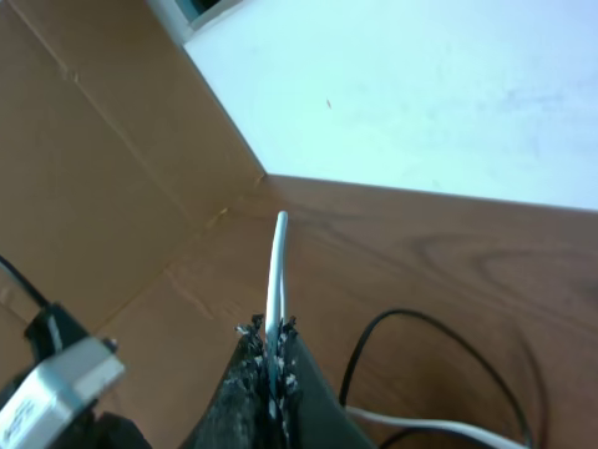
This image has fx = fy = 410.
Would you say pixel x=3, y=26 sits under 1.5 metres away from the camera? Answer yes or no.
Yes
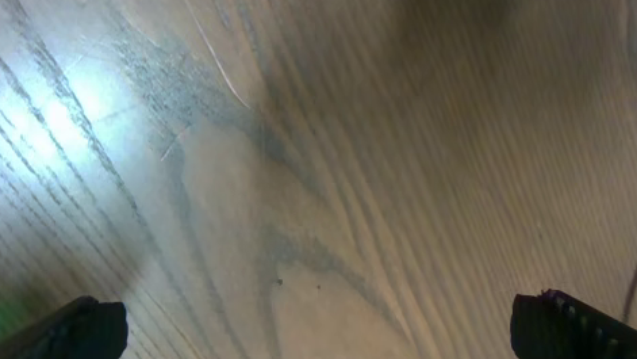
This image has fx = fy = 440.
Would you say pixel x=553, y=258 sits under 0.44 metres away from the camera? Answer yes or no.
Yes
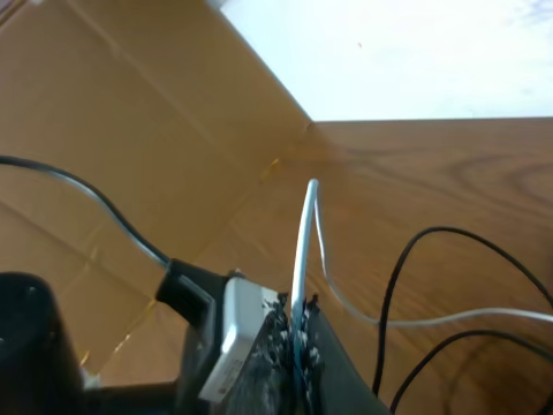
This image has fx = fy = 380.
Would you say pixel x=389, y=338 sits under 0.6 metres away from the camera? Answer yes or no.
Yes
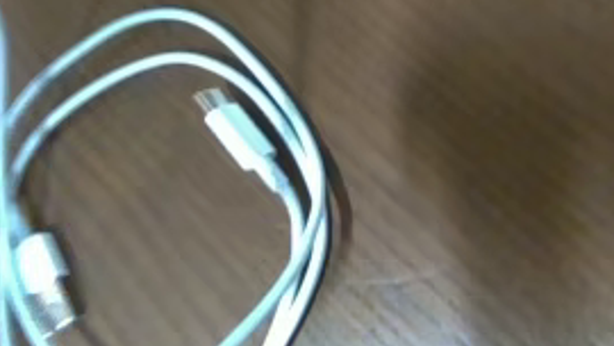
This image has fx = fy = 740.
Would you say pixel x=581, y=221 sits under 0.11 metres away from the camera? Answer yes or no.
No
